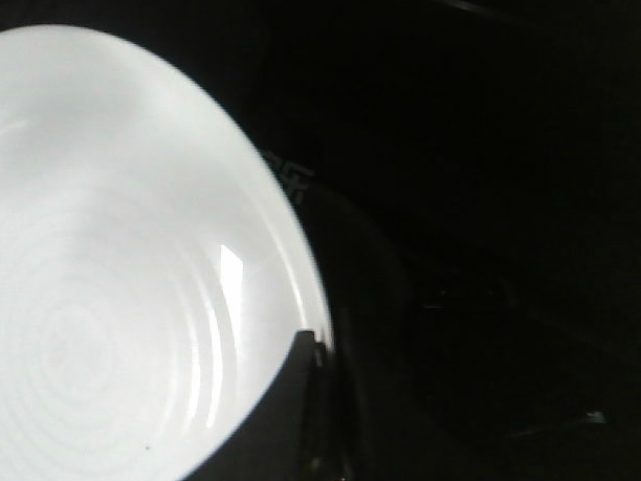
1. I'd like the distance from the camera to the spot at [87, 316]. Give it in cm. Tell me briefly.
Roughly 15.8 centimeters.
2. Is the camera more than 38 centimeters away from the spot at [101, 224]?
no
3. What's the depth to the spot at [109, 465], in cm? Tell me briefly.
Roughly 15.2 centimeters.
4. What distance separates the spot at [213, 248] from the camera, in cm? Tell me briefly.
It's roughly 15.1 centimeters from the lens.
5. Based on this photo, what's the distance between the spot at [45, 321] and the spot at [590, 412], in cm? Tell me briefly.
The distance is about 17.7 centimeters.
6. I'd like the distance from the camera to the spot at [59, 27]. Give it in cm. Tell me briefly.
The spot at [59, 27] sits about 14.4 centimeters away.
